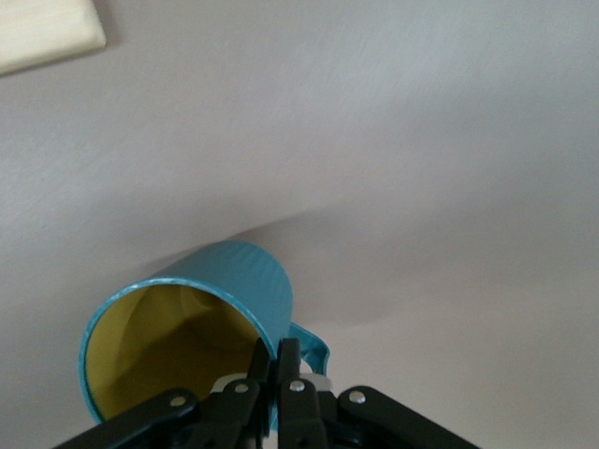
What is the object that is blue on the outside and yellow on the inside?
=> It is a cup with a handle.
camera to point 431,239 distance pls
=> Approximately 25.9 centimetres.
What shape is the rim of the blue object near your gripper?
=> The rim is round.
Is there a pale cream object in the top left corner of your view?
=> Yes, there is.
